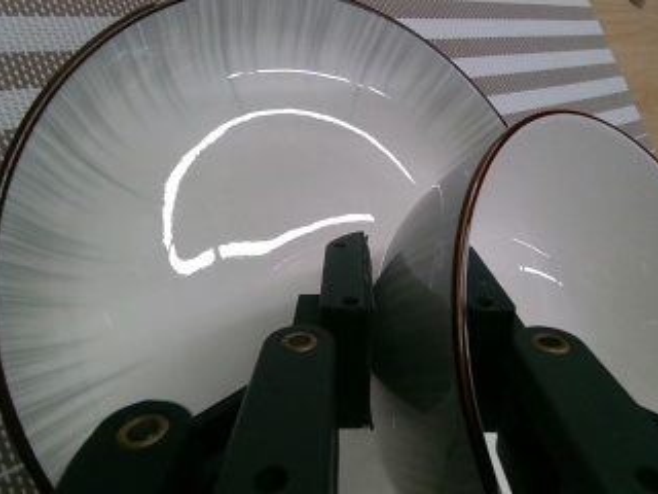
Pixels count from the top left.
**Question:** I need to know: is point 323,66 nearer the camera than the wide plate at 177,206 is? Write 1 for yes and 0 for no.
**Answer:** 0

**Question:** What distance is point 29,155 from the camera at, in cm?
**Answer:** 9.9cm

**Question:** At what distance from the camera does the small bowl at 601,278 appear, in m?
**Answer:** 0.162m

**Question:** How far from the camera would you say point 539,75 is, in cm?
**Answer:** 25.6cm

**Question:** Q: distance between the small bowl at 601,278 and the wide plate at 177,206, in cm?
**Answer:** 15.2cm

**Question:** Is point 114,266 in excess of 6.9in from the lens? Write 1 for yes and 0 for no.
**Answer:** 0

